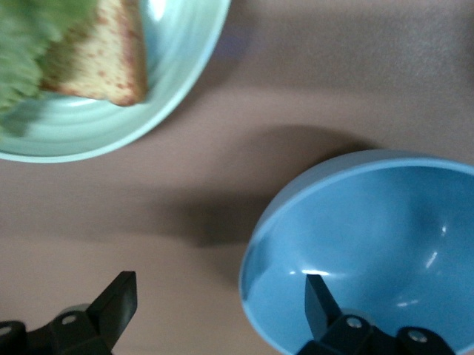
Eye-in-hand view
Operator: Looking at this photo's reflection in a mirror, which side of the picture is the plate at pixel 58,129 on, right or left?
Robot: Right
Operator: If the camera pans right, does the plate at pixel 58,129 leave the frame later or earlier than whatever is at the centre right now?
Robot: Earlier
